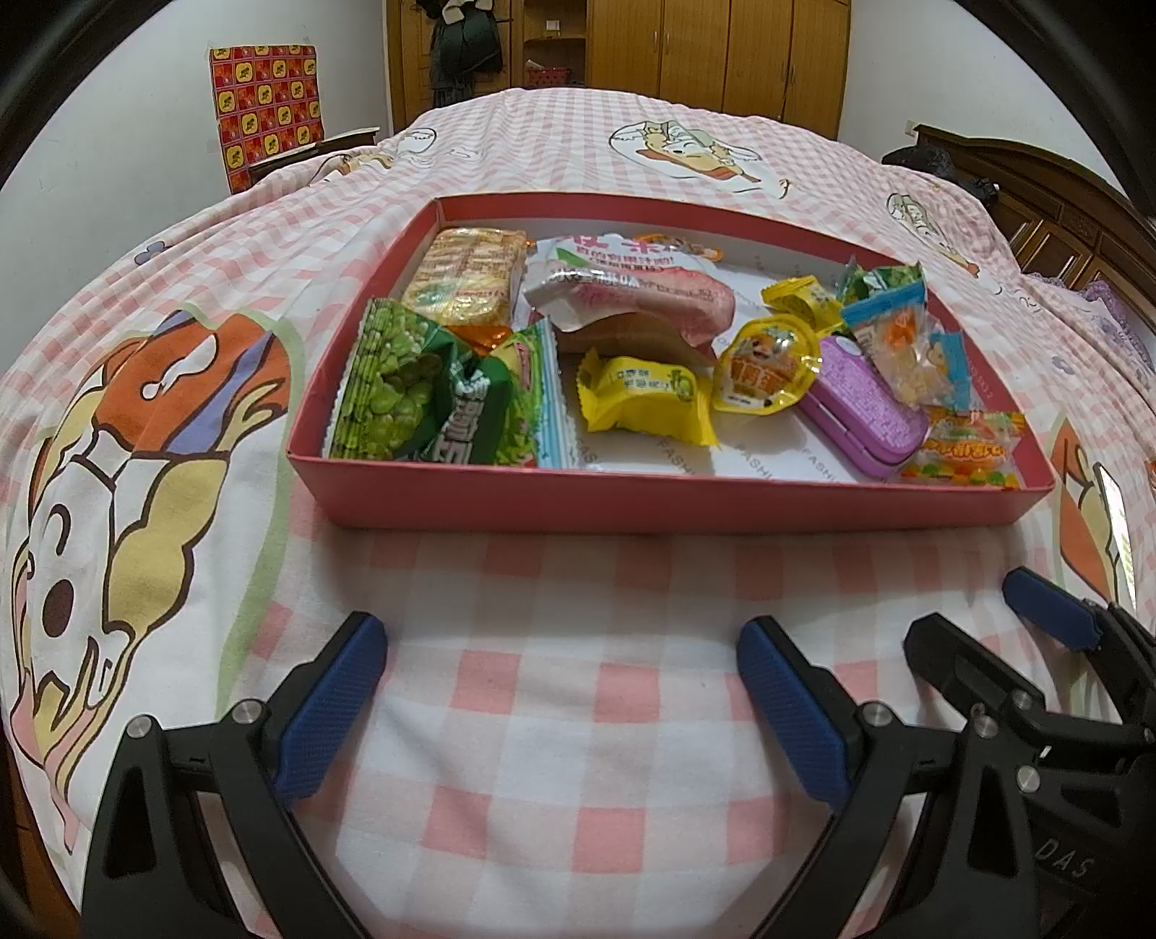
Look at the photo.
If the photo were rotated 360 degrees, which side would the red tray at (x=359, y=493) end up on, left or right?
left
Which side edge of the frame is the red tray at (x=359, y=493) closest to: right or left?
left
